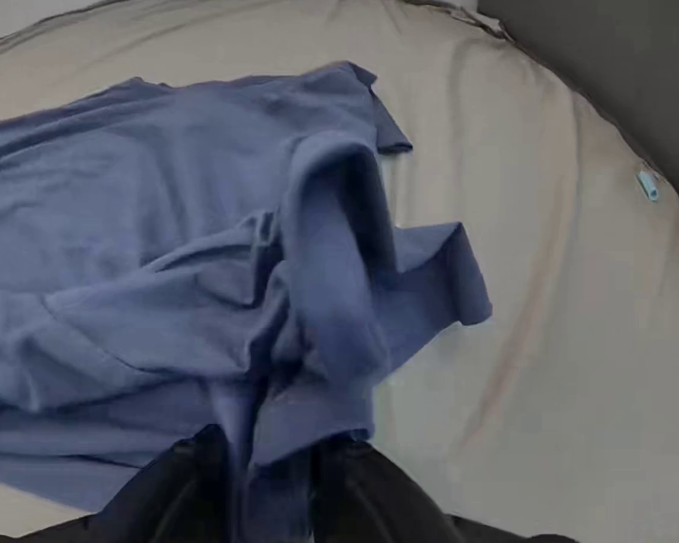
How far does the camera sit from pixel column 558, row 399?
about 0.150m

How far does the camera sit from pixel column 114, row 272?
about 0.188m

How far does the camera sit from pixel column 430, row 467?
about 0.125m

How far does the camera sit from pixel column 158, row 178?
about 0.228m

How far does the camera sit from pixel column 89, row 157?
about 0.199m

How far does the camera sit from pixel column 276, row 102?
about 0.303m

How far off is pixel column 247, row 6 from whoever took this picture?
about 0.562m

